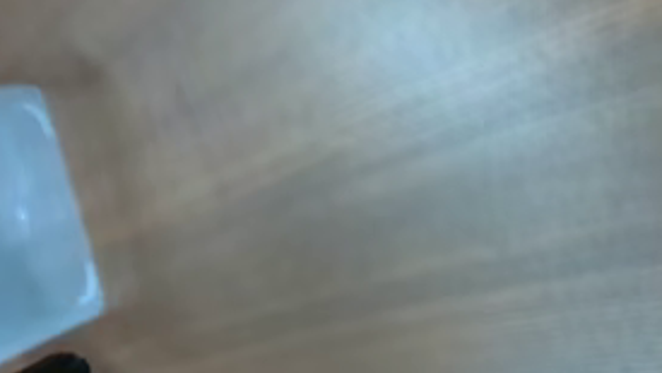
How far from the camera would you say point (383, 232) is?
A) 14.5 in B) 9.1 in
A)
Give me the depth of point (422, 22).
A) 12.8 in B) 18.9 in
A)
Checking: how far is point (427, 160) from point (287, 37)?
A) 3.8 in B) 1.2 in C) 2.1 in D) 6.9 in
A)
